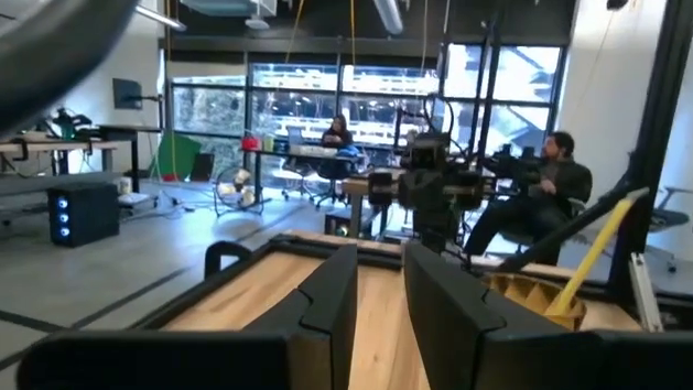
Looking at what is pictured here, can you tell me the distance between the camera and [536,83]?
4.20m

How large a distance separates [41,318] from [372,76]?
408.7 cm

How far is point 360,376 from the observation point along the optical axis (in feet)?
1.44

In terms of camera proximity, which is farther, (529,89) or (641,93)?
(529,89)

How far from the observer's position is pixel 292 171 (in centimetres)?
489.0

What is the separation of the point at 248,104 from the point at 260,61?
0.61m

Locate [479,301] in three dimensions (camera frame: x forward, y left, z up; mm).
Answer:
(68, -26, -21)

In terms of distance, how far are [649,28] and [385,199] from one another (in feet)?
14.68

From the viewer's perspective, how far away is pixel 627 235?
685 mm

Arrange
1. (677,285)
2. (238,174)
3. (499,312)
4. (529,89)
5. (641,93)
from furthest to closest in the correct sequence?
(238,174) > (529,89) > (641,93) > (677,285) > (499,312)

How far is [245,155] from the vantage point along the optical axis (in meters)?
4.99

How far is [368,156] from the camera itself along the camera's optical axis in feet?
15.48

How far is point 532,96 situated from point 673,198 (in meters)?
1.75

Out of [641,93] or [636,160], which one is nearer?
[636,160]

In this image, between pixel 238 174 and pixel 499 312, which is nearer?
pixel 499 312

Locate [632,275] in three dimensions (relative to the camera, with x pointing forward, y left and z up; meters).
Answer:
(0.655, -0.539, -0.152)

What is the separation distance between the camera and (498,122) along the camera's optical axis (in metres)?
4.35

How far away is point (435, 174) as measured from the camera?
589mm

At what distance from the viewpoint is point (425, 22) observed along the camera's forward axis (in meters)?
4.38

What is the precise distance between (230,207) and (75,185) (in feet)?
6.04

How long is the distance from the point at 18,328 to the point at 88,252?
1.22 meters

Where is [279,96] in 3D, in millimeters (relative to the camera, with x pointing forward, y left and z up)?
(4977, 930, 1367)

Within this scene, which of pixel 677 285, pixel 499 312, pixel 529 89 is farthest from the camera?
pixel 529 89
